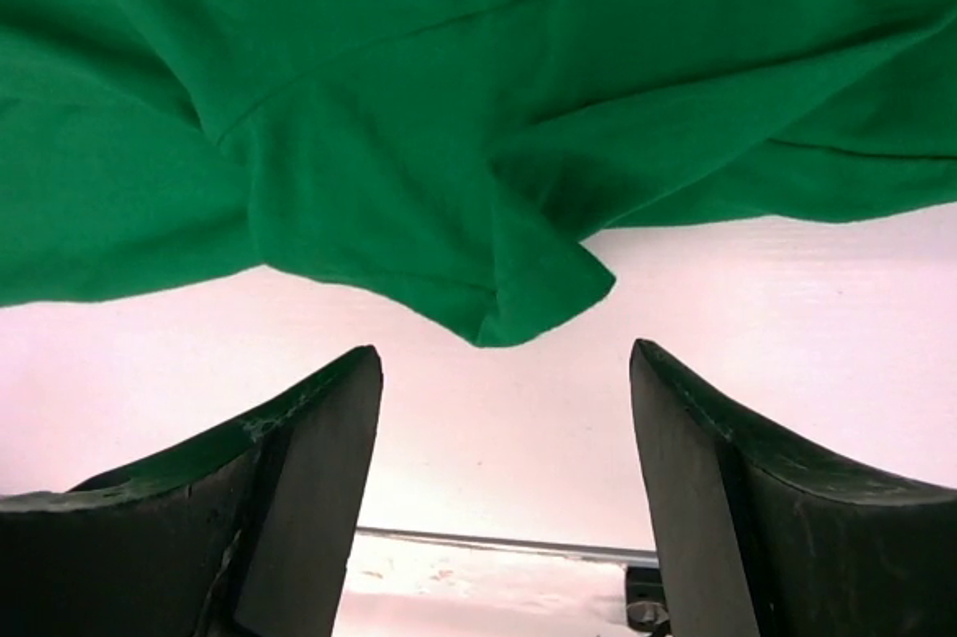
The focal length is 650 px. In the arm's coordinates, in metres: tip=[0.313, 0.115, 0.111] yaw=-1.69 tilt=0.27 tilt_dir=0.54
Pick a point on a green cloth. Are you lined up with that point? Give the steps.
Green cloth: pixel (395, 87)
Going straight down, the gripper lands at: (541, 223)
Gap right in the picture ≈ -0.047 m
Gap up in the picture ≈ 0.032 m
Picture right, in the arm's axes = (cos(yaw), sin(yaw)) = (cos(-1.69), sin(-1.69)) = (-0.119, -0.993)
Picture up, in the arm's axes = (-sin(yaw), cos(yaw)) = (0.993, -0.119)
Move = gap right × picture right + gap up × picture up = -0.047 × (-0.119, -0.993) + 0.032 × (0.993, -0.119) = (0.037, 0.043) m
Target = tip + move = (0.313, 0.115) + (0.037, 0.043) = (0.350, 0.158) m
Length of the move = √(0.037² + 0.043²) = 0.057 m
Lined up (within 0.02 m)? 0.057 ≥ 0.02, so no
